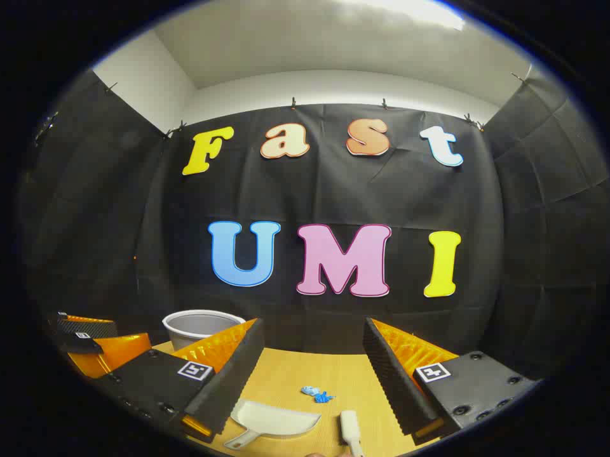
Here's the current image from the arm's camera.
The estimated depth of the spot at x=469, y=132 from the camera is 0.688 m.
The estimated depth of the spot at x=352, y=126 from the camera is 0.782 m.
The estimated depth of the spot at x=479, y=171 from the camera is 0.659 m.
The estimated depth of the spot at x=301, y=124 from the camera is 0.822 m.
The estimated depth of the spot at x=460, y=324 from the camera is 0.602 m.
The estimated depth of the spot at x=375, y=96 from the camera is 0.833 m.
